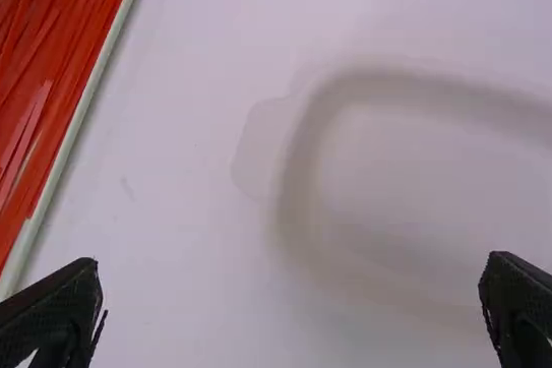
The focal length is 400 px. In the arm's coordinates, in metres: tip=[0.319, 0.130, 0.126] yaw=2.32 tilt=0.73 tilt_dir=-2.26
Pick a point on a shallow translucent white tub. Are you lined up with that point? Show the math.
Shallow translucent white tub: pixel (422, 178)
Spot straight below the gripper: (326, 255)
Gap right in the picture ~ 0.061 m
Gap up in the picture ~ 0.047 m
Picture right, in the arm's axes = (cos(yaw), sin(yaw)) = (cos(2.32), sin(2.32)) = (-0.681, 0.732)
Picture up, in the arm's axes = (-sin(yaw), cos(yaw)) = (-0.732, -0.681)
Move = gap right * picture right + gap up * picture up = 0.061 * (-0.681, 0.732) + 0.047 * (-0.732, -0.681) = (-0.076, 0.013) m
Target = tip + move = (0.319, 0.130) + (-0.076, 0.013) = (0.243, 0.143) m
Distance to move = sqrt((-0.076)**2 + 0.013**2) = 0.077 m
Lined up (within 0.02 m)? 0.077 >= 0.02, so no
